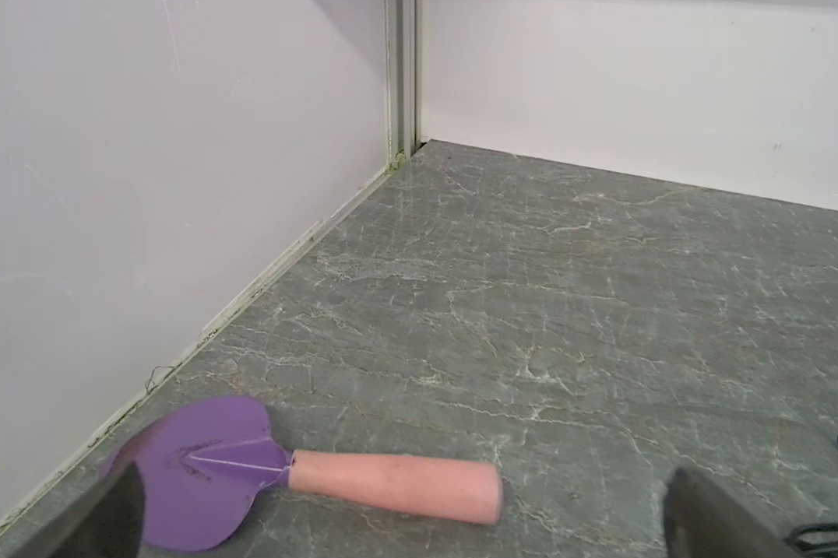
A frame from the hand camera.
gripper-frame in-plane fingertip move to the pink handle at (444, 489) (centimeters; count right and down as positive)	[+3, +13]
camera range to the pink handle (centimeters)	25
